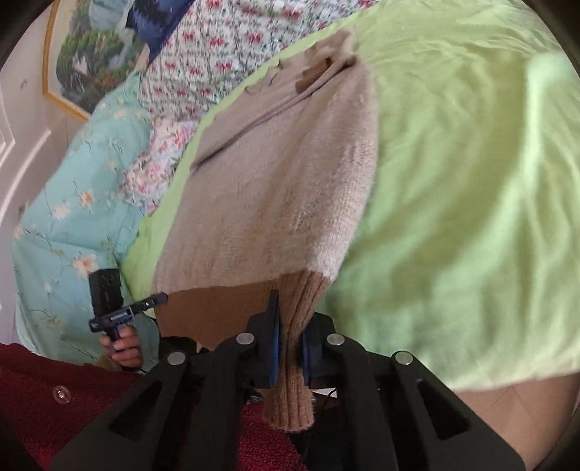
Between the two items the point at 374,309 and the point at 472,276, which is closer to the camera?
the point at 472,276

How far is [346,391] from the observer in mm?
51

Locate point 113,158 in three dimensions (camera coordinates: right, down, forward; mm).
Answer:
(-688, -318, 643)

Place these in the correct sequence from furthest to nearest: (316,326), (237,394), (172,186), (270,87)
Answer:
(172,186) → (270,87) → (316,326) → (237,394)

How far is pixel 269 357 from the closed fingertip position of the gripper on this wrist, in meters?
0.060

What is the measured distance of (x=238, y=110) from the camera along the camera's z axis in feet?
1.428

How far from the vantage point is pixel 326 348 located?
72 millimetres

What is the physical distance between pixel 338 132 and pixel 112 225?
848 mm

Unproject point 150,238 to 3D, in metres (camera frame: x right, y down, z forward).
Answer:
(-0.420, 0.000, 0.595)

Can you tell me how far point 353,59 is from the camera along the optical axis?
222 mm

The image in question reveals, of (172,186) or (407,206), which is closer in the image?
(407,206)

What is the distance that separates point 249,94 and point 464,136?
1.779ft

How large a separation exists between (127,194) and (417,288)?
972 mm

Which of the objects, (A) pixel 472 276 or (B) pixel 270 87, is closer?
(A) pixel 472 276

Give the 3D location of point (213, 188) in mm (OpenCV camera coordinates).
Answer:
(-117, -80, 336)

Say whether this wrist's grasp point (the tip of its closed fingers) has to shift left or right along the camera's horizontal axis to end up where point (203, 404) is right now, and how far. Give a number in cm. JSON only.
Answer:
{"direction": "left", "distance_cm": 2.3}

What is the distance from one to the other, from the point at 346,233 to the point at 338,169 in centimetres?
4.6

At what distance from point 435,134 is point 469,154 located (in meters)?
0.028

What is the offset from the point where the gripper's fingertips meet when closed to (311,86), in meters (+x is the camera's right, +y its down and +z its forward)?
(0.037, -0.273, 0.157)

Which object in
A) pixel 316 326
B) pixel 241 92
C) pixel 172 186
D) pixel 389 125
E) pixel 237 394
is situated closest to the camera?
pixel 237 394

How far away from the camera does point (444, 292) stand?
0.077 m

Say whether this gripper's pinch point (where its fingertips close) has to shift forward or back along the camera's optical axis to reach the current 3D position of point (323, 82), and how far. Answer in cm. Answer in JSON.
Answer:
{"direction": "forward", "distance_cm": 14.2}

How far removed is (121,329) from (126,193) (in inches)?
25.54

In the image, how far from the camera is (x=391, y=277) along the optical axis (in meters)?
0.097

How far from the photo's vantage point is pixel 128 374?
27.3cm

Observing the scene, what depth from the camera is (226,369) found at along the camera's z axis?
6.0 cm

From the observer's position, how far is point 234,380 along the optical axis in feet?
0.183
